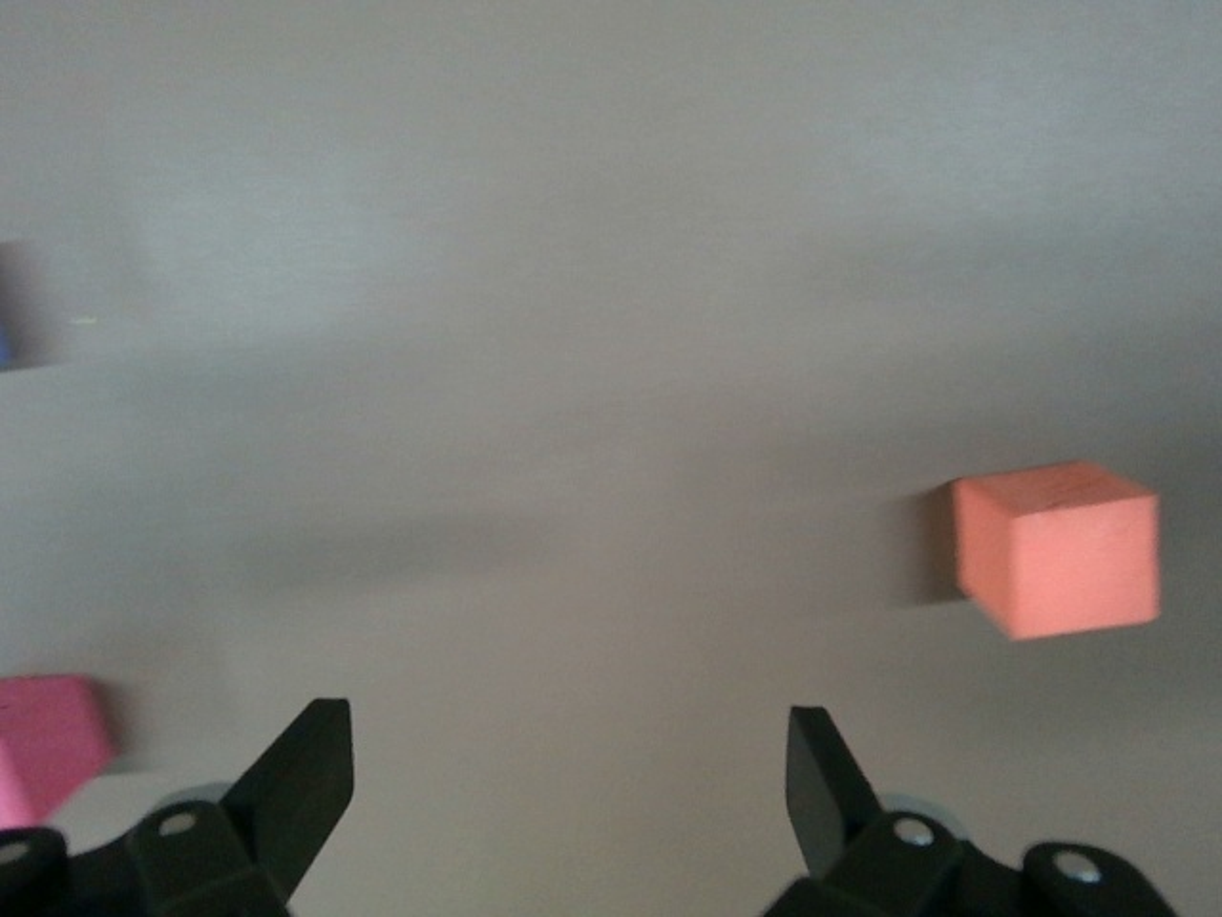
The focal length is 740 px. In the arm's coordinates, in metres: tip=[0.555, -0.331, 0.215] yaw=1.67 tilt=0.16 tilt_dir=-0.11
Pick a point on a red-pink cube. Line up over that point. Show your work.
Red-pink cube: pixel (52, 725)
Going straight down, the gripper lands at: (611, 482)
Error right in the image ≈ -0.309 m
Error up in the image ≈ -0.130 m
Image right, in the arm's axes = (cos(yaw), sin(yaw)) = (cos(1.67), sin(1.67)) = (-0.099, 0.995)
Image up, in the arm's axes = (-sin(yaw), cos(yaw)) = (-0.995, -0.099)
Move = error right × image right + error up × image up = -0.309 × (-0.099, 0.995) + (-0.130) × (-0.995, -0.099) = (0.160, -0.295) m
Target = tip + move = (0.555, -0.331) + (0.160, -0.295) = (0.715, -0.626) m
Distance to move = √(0.160² + (-0.295)²) = 0.336 m
Lined up already (within 0.02 m)? 0.336 ≥ 0.02, so no
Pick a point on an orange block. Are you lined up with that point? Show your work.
Orange block: pixel (1058, 539)
Going straight down, the gripper lands at: (611, 482)
Error right in the image ≈ 0.197 m
Error up in the image ≈ -0.013 m
Image right, in the arm's axes = (cos(yaw), sin(yaw)) = (cos(1.67), sin(1.67)) = (-0.099, 0.995)
Image up, in the arm's axes = (-sin(yaw), cos(yaw)) = (-0.995, -0.099)
Move = error right × image right + error up × image up = 0.197 × (-0.099, 0.995) + (-0.013) × (-0.995, -0.099) = (-0.007, 0.197) m
Target = tip + move = (0.555, -0.331) + (-0.007, 0.197) = (0.548, -0.134) m
Distance to move = √((-0.007)² + 0.197²) = 0.197 m
Lined up (within 0.02 m)? 0.197 ≥ 0.02, so no
